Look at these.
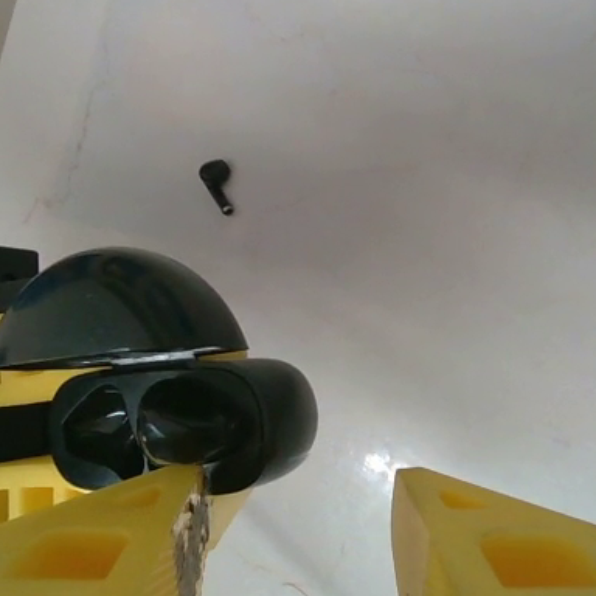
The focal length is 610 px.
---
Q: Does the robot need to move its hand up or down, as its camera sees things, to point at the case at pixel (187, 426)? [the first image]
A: up
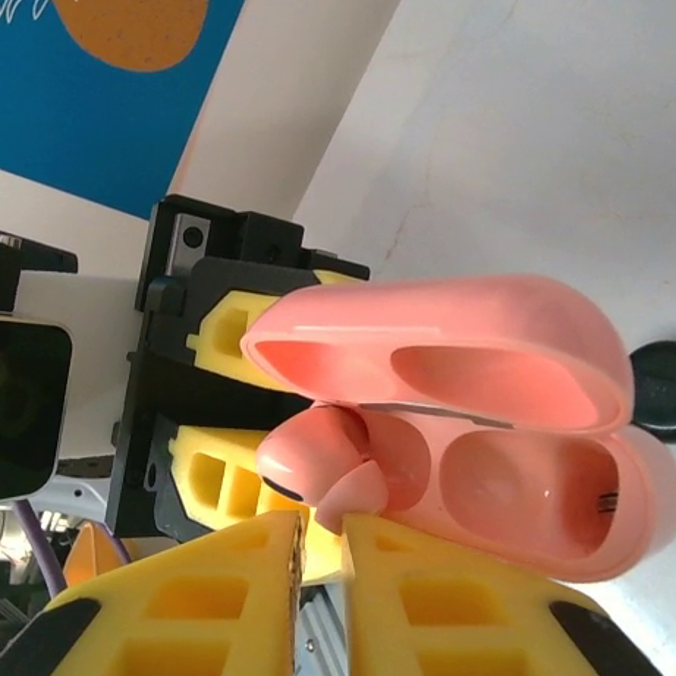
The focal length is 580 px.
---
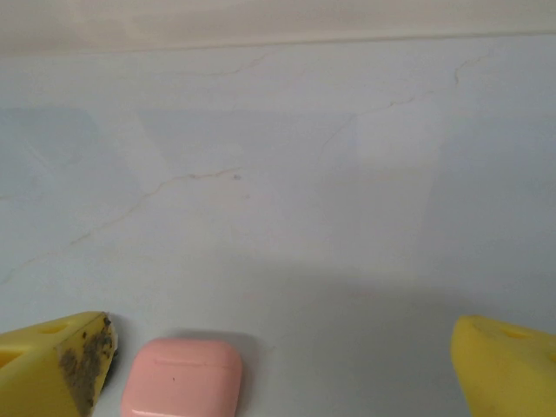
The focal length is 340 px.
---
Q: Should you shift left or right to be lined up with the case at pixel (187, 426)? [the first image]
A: left
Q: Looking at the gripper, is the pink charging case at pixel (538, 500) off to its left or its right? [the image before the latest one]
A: right
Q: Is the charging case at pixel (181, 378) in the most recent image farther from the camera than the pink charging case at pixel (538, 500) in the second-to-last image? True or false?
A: True.
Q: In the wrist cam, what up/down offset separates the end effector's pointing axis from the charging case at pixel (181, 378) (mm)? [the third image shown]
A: 77 down
